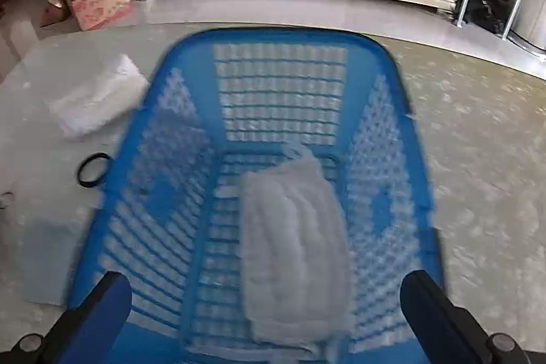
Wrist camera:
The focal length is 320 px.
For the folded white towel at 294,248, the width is 10 cm.
